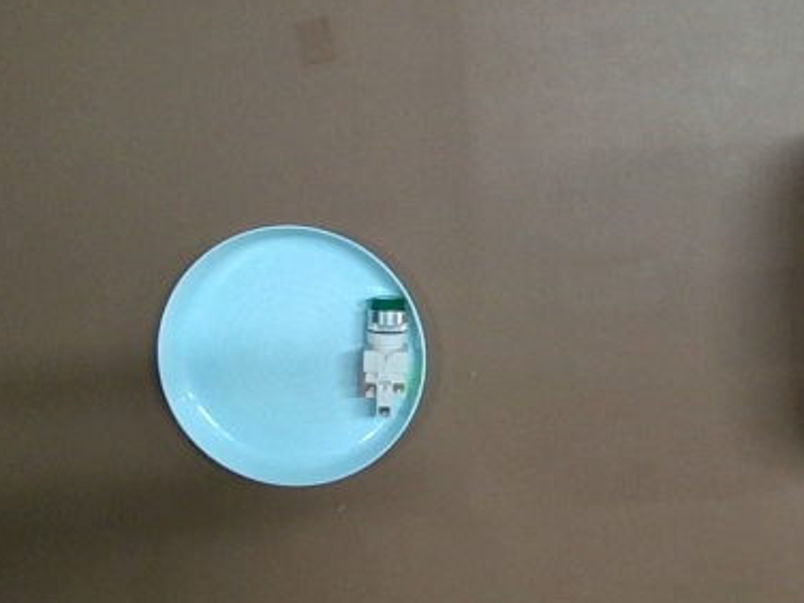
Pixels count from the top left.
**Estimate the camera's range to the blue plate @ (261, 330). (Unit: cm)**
About 58.7 cm

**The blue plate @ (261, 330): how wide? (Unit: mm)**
About 185 mm

